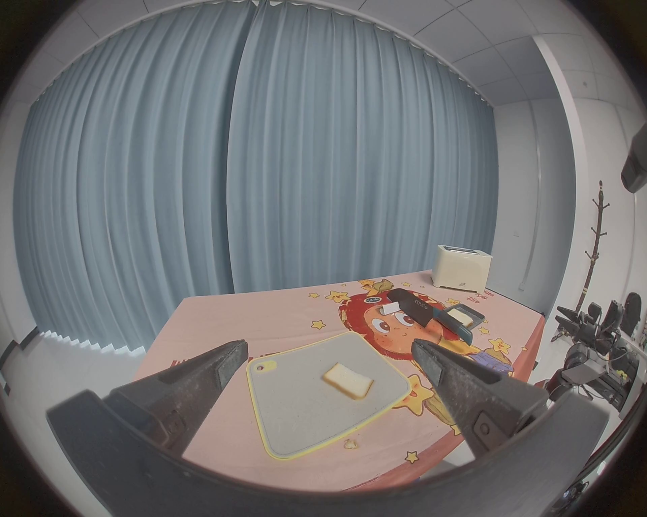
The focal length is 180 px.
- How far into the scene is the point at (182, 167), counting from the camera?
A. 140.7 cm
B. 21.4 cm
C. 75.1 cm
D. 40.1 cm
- C.
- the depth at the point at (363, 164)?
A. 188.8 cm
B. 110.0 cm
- B.
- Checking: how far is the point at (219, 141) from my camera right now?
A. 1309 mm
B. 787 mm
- B.
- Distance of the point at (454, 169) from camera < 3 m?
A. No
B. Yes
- B.
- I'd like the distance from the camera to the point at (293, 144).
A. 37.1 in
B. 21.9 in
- A.
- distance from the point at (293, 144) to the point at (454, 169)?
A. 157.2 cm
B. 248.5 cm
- A.
